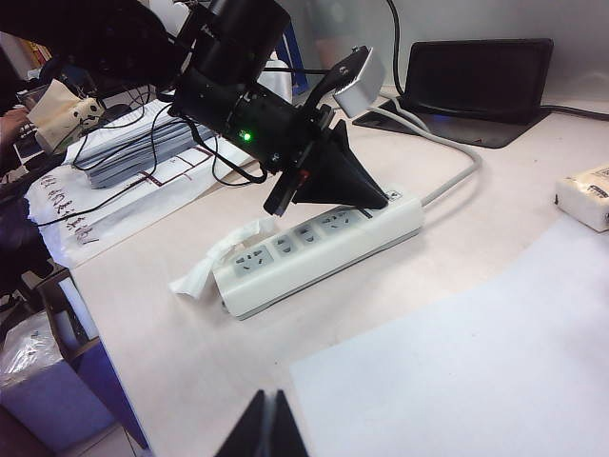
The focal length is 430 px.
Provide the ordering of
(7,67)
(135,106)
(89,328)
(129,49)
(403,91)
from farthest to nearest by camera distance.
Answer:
(7,67) → (135,106) → (89,328) → (403,91) → (129,49)

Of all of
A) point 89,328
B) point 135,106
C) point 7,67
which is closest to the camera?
point 89,328

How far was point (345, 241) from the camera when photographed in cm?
38.1

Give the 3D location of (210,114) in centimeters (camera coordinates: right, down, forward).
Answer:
(-8.1, -9.2, 35.5)

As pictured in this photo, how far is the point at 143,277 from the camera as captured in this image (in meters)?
0.48

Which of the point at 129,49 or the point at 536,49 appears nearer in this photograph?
the point at 129,49

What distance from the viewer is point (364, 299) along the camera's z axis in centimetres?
35.6

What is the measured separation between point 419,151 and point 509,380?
13.53 inches

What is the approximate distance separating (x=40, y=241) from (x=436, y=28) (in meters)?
1.28

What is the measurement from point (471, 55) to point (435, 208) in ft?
0.96

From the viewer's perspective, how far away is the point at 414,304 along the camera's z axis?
337mm

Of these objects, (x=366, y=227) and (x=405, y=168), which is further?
(x=405, y=168)

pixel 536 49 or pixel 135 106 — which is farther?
pixel 135 106

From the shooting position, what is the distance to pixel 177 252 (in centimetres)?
50.5

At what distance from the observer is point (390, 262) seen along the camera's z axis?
15.22 inches

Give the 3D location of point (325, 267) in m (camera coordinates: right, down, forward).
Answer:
(0.014, 0.035, 0.383)

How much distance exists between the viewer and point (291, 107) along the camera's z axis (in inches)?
14.49

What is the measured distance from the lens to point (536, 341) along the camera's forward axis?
11.08 inches

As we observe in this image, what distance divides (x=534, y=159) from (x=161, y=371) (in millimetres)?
420

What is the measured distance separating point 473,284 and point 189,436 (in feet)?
0.77

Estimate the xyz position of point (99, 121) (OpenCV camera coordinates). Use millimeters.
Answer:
(-448, -225, 925)

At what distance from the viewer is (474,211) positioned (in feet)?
1.36

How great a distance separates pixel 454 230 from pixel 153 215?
15.90 inches
